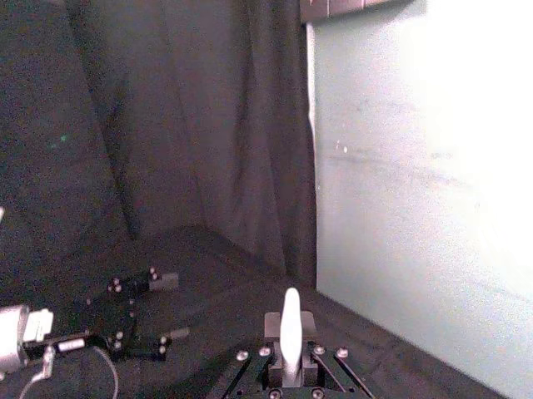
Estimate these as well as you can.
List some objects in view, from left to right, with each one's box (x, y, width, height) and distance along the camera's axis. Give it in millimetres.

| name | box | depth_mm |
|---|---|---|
| black curtain | [0, 0, 127, 307] | 690 |
| black curtain | [67, 0, 249, 284] | 781 |

